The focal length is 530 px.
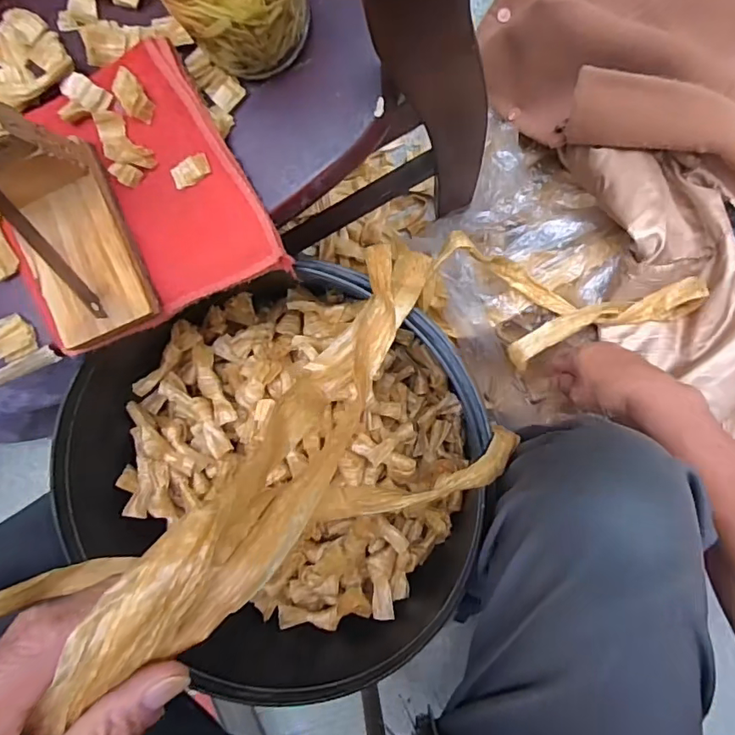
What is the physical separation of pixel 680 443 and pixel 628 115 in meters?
0.340

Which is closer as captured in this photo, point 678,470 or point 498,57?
point 678,470

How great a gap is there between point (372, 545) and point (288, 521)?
0.811 ft

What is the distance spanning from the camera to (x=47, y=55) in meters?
0.337

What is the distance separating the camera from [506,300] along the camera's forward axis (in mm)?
580

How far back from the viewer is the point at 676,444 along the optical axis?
0.391m

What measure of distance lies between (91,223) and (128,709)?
0.258 m

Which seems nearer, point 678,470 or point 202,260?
point 678,470

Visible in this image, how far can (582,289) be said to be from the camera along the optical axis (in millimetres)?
571

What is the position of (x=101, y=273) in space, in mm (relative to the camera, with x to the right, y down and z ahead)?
(-158, -56, 327)

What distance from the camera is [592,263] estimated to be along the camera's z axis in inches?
21.92

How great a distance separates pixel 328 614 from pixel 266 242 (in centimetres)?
32.1

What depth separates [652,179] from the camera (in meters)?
0.527

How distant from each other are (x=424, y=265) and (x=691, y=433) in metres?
0.240

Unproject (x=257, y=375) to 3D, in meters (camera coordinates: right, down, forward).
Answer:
(-0.091, 0.008, 0.451)

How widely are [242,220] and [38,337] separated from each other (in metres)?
0.157

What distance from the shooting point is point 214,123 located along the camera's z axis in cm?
31.9

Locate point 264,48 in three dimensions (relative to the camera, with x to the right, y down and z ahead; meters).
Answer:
(-0.055, -0.174, 0.298)

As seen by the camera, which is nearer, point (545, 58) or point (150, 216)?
point (150, 216)

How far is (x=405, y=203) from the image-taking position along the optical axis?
737 mm

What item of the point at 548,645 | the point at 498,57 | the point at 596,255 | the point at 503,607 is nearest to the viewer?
the point at 548,645

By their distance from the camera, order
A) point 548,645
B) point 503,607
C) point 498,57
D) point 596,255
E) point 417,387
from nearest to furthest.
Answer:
point 548,645 < point 503,607 < point 417,387 < point 596,255 < point 498,57

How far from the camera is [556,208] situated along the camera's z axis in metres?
0.629
